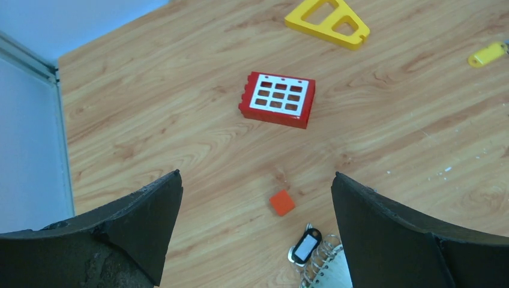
(1) In an image editor, if I drag the yellow-tagged key at [490, 53] horizontally until it overlaps the gripper, which direction, left or right, do I drag?
Solution: left
(2) Tap the yellow-tagged key at [490, 53] on its left side, camera view. Does the yellow-tagged key at [490, 53] end up farther or closer, relative to the small orange block at [281, 202]?
Solution: farther
